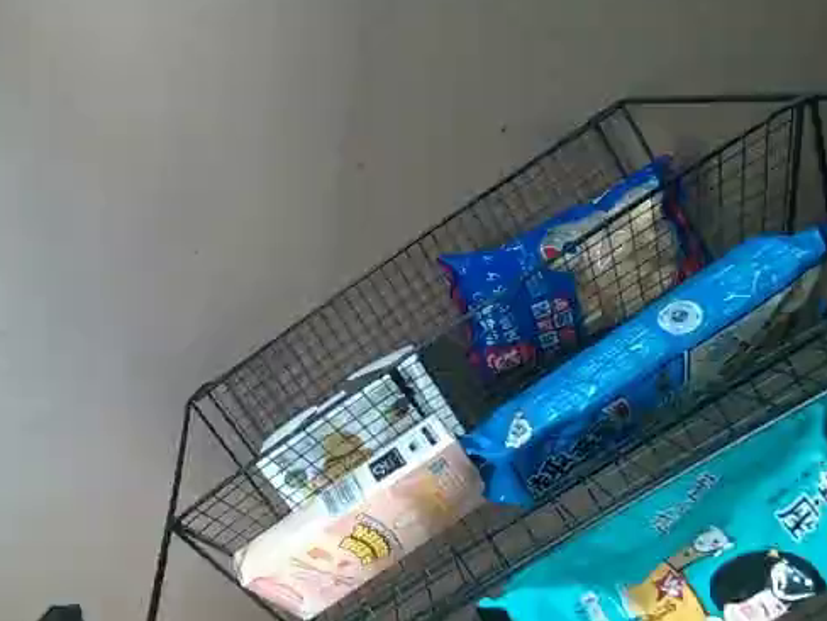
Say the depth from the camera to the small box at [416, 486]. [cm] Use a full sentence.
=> Relative to the camera, the small box at [416, 486] sits at a depth of 38.5 centimeters.
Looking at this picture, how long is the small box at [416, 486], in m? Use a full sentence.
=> The longest visible dimension of the small box at [416, 486] is 0.150 meters.
